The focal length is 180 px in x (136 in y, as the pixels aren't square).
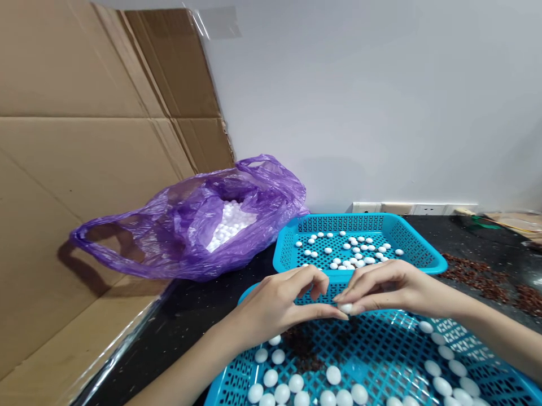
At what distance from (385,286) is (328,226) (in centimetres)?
25.2

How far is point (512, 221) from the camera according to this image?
0.36 m

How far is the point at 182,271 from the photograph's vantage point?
0.31m

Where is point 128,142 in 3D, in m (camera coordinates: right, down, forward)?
(-0.284, -0.165, 0.428)

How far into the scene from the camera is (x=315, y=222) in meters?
0.44

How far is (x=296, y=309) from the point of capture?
186 millimetres

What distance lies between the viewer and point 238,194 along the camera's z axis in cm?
54.2

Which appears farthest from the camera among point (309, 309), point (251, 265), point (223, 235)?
point (223, 235)

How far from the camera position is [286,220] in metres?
0.33

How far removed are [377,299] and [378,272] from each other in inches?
1.34

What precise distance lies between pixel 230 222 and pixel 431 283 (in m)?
0.41

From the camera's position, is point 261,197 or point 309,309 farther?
point 261,197

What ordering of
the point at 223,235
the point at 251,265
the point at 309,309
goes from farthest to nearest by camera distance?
the point at 223,235
the point at 251,265
the point at 309,309

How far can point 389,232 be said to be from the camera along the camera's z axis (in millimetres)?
393

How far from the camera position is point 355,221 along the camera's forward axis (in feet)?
1.39

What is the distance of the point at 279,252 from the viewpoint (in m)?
0.33

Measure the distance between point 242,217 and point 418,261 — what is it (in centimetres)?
40.4

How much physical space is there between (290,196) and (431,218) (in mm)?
469

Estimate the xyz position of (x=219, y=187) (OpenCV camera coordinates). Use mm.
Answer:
(-128, -52, 501)

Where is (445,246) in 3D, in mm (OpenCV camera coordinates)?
(392, 130, 344)

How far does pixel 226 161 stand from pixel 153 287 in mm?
371

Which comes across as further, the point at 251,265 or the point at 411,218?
the point at 411,218
